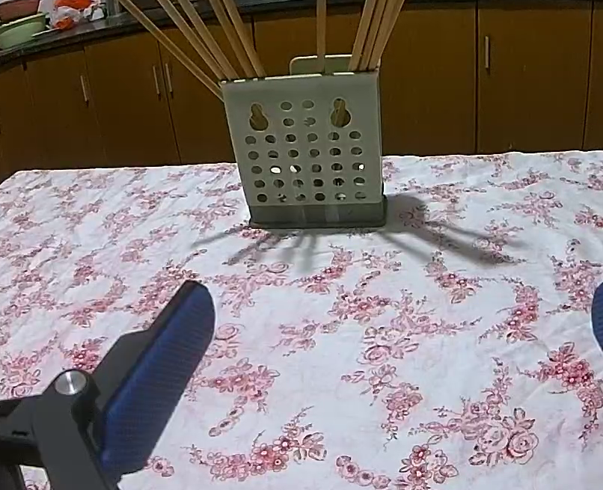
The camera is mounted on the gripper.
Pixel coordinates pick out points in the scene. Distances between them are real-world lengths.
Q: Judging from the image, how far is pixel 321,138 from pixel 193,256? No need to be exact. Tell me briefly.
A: Straight-line distance, pixel 321,138 to pixel 193,256: 0.16m.
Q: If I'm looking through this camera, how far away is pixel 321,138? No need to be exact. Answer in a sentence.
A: Pixel 321,138 appears at a camera distance of 0.38m.
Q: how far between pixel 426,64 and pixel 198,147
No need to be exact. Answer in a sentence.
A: The Euclidean distance from pixel 426,64 to pixel 198,147 measures 0.92m.
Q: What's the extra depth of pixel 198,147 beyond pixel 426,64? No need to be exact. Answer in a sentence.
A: The front-to-back separation from pixel 426,64 back to pixel 198,147 is 0.35m.
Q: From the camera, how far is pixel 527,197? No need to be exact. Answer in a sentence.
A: Pixel 527,197 appears at a camera distance of 0.42m.
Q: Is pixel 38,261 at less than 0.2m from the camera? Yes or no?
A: No.
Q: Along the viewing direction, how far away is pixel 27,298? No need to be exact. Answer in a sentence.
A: The distance from the camera to pixel 27,298 comes out to 0.38m.
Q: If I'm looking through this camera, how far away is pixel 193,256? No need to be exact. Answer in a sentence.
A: From the viewpoint of this photo, pixel 193,256 is 0.41m away.
